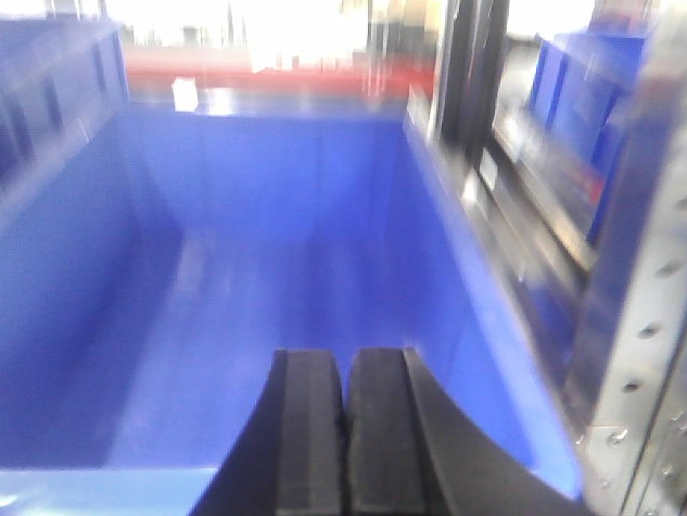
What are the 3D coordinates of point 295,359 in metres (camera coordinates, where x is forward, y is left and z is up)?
(0.107, 0.009, -0.020)

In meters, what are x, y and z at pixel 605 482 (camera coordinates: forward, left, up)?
(0.456, -0.217, -0.186)

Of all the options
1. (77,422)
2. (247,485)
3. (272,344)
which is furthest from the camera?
(272,344)

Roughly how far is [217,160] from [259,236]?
4.36 inches

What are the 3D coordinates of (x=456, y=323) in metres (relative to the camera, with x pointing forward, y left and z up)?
(0.376, -0.079, -0.045)

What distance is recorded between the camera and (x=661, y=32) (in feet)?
1.095

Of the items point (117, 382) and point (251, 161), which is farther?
point (251, 161)

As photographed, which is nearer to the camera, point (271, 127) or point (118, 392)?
point (118, 392)

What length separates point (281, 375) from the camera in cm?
10.2

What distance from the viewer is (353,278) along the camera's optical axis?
0.629 meters

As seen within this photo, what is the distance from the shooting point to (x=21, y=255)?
40.3cm

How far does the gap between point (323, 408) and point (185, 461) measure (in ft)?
1.243

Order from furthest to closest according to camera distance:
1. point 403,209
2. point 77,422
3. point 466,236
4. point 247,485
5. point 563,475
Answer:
point 403,209, point 77,422, point 466,236, point 563,475, point 247,485

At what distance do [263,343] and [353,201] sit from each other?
0.731 feet

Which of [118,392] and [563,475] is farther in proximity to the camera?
[118,392]

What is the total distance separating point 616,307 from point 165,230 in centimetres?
50.5

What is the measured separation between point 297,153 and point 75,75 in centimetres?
39.4

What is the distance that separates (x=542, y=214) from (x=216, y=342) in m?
0.502

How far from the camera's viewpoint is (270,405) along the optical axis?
0.304ft

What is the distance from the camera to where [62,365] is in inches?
18.44

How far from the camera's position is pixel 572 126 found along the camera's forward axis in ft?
3.039

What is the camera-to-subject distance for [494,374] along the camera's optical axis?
0.990 feet

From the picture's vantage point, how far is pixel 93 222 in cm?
53.2
